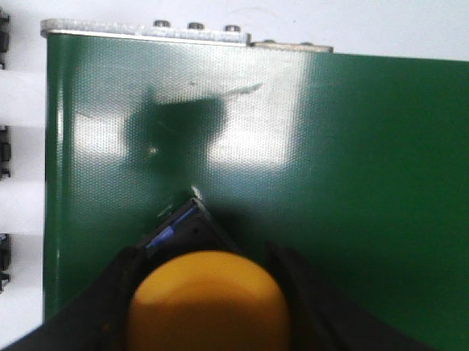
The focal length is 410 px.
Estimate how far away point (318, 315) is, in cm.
8.5
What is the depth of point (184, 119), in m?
0.160
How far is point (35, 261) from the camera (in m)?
0.233
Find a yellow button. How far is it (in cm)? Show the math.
Pixel: (209, 319)
Endpoints: (127, 324), (289, 324)
Size in pixels = 289 - 127 = 162 px
Real size ~ 3.9 cm
Distance = focal length * real size / size in pixels = 410 * 3.9 / 162 = 9.9 cm
